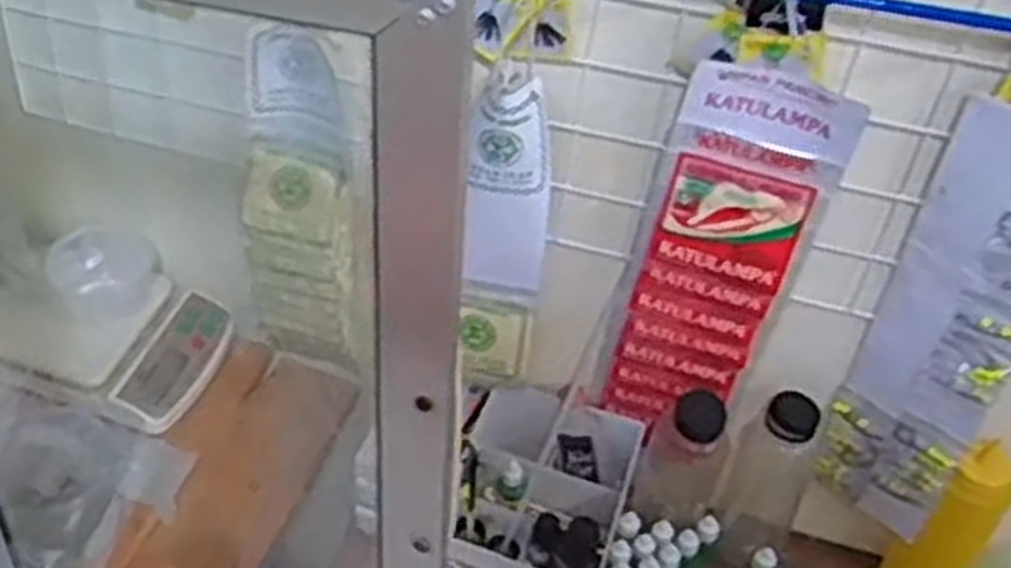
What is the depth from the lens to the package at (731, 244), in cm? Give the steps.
Edges: (787, 73), (645, 426)
Physical size parallel to the image plane ≈ 29.6 cm
Apparent size = √((787 - 645)² + (426 - 73)²) = 380 px
Focal length ≈ 1140 px
Depth = focal length × physical size / apparent size = 1140 × 29.6 / 380 = 88.8 cm
